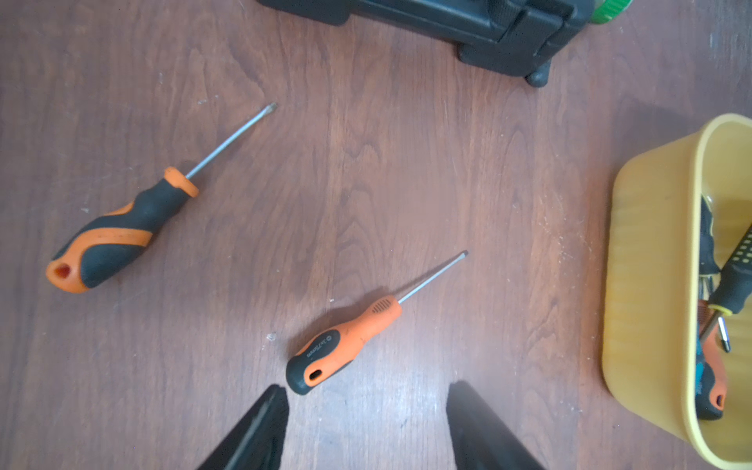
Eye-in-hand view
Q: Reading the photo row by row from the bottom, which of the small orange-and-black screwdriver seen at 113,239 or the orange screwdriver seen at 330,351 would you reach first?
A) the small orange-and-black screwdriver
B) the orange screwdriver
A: B
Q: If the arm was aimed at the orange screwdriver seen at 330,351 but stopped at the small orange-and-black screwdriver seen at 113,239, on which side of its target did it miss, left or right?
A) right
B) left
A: B
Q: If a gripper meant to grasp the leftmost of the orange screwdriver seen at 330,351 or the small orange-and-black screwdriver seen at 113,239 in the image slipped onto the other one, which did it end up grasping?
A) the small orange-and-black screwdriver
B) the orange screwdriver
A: B
